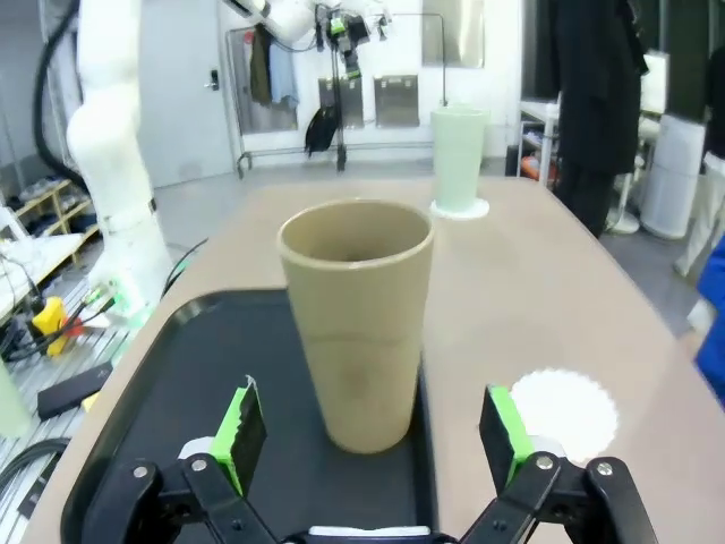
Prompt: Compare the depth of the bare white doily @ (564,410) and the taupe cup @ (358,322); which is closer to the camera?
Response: the taupe cup

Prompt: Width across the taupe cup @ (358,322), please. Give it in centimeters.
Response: 7.2 cm

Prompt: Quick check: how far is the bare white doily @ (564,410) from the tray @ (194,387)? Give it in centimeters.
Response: 31.5 cm

